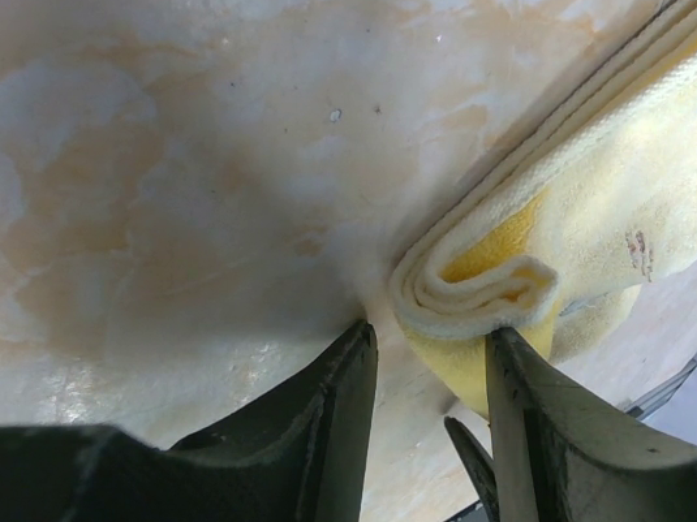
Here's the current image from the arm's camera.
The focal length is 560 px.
The camera's distance to the point at (521, 253) comes out to 5.8 inches.
Comparing how far the point at (77, 98) and the point at (649, 271) are from the camera, the nearer is the point at (77, 98).
From the viewpoint of this photo, the point at (34, 227) is 3.3 inches away.
Measured from the camera, the closer of the point at (593, 30) and the point at (588, 378) is the point at (593, 30).
The camera's distance to the point at (381, 3) comes out to 3.7 inches.
